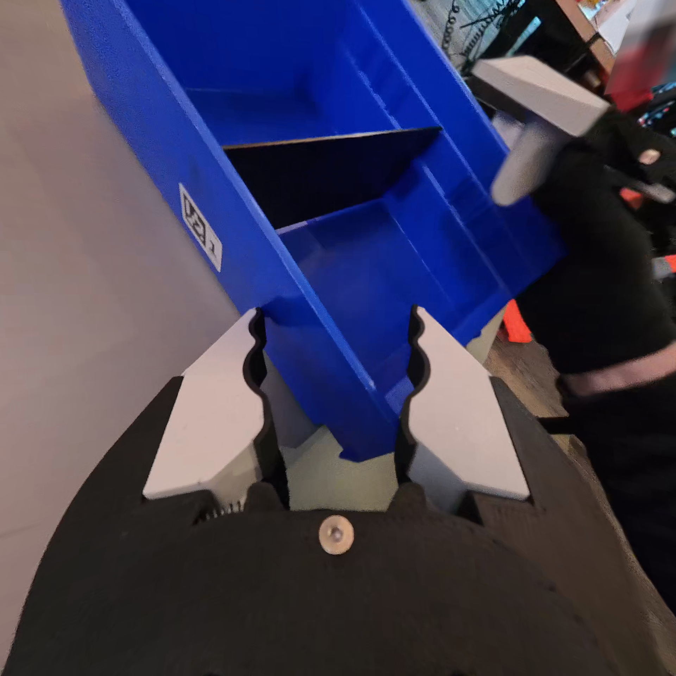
Question: Estimate the camera's range to the blue plastic bin at x=292, y=91. Use inches. Format: JSON
Answer: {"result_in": 10.6}

Question: I'd like the distance from the camera to the black divider at x=329, y=175. Use inches. Format: JSON
Answer: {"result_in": 7.3}

Question: Please compare the point at x=189, y=439 and the grey table at x=73, y=292 and say which is nearer to the camera. Format: JSON
Answer: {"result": "point at x=189, y=439"}

Question: How far into the scene is the point at x=604, y=173, counting from the camera (inches)? Format: JSON
Answer: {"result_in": 6.5}

Question: How far away from the viewer does the point at x=532, y=205 sit (inches)? Format: JSON
Answer: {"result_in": 8.0}

Question: Let me know how far beyond the point at x=290, y=503 the point at x=549, y=350 sits along the viewing direction. Use inches. Format: JSON
Answer: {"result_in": 3.1}

